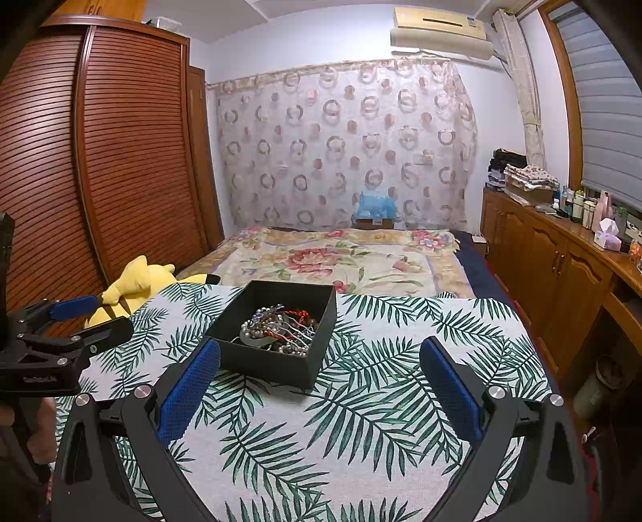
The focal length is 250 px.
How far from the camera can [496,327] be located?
0.283 meters

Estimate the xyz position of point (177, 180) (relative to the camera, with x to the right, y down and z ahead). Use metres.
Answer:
(-0.776, -0.492, 1.125)

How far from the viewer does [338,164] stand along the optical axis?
196.1 cm

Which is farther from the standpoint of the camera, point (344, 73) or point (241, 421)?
point (344, 73)

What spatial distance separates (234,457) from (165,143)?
1.367 m

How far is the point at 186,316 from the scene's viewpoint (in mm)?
383

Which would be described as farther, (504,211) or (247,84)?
(247,84)

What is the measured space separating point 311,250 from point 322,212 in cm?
94.5

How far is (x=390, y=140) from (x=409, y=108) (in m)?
0.337

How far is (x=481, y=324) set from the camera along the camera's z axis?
0.967 ft

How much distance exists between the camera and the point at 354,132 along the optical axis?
180.5cm

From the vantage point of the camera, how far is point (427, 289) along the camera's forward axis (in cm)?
88.0

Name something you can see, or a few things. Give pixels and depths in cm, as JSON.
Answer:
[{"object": "slatted wardrobe", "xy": [120, 160], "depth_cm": 72.5}, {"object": "box", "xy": [277, 363], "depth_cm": 23.5}, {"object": "jewelry", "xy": [281, 329], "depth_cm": 31.0}]

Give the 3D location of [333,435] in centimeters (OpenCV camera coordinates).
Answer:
(1.2, 15.5, 19.6)

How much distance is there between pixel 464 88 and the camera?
4.466 ft

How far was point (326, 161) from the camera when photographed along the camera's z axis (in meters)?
1.962

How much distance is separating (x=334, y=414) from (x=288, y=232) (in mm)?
1404

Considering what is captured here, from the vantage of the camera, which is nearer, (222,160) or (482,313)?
(482,313)
